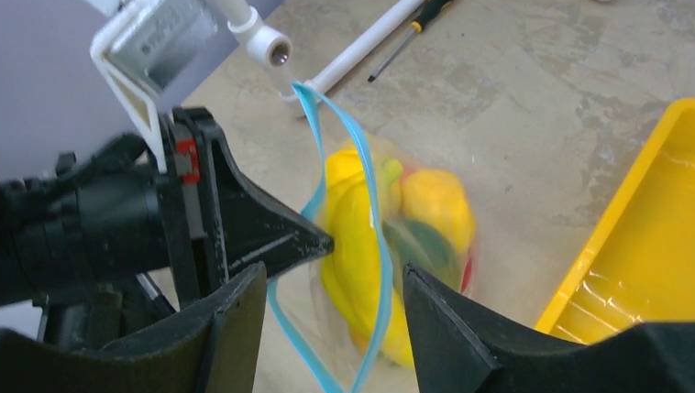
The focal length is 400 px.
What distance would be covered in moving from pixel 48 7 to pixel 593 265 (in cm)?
67.2

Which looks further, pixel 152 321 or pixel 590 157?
pixel 152 321

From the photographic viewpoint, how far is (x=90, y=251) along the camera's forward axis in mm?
175

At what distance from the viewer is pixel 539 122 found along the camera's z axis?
1.539 ft

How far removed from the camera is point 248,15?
0.395 m

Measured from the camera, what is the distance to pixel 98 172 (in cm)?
18.3

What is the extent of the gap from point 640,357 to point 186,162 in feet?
0.550

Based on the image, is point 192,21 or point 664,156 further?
point 664,156

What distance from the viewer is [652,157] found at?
1.188ft

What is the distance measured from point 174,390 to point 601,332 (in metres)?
0.419

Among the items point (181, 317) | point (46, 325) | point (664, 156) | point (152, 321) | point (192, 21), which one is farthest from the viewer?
point (152, 321)

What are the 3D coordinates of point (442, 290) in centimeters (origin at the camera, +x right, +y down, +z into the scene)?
(2.5, 2.5, 10.5)

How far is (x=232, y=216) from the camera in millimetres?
212

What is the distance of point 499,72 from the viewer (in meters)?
0.507

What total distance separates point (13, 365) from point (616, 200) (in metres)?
0.419

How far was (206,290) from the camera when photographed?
203 millimetres

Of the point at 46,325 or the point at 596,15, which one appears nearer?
the point at 46,325

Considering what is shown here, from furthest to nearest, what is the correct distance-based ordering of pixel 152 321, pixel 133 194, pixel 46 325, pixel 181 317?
pixel 152 321 > pixel 46 325 > pixel 133 194 > pixel 181 317

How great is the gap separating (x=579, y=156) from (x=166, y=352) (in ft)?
1.577

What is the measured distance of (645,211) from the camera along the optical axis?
1.317 feet

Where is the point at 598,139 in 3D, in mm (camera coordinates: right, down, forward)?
(277, -63, 444)

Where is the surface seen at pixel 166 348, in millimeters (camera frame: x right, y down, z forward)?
(-29, 24, 62)

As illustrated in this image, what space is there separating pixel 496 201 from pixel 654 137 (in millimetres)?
152
